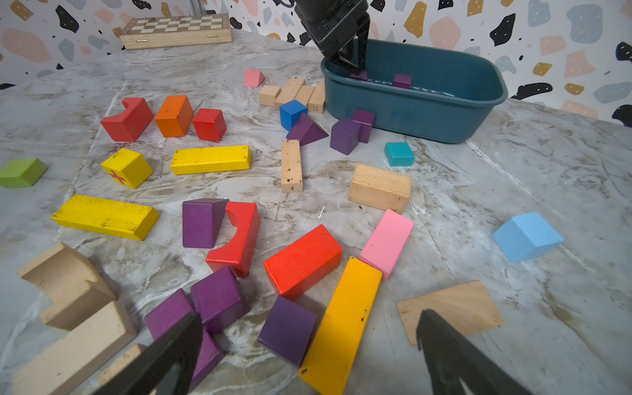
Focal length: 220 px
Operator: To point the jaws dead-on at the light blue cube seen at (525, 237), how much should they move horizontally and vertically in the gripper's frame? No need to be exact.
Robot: Right: 18 cm, down: 3 cm
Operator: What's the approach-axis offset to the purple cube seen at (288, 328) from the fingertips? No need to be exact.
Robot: 3 cm
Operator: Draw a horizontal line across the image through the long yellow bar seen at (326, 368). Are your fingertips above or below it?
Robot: Above
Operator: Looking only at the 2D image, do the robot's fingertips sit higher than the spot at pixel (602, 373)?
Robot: Yes
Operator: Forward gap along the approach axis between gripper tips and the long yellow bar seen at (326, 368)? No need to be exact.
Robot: 2 cm
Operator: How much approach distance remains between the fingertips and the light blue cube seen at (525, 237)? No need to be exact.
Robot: 10 cm
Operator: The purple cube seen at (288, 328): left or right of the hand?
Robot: Left
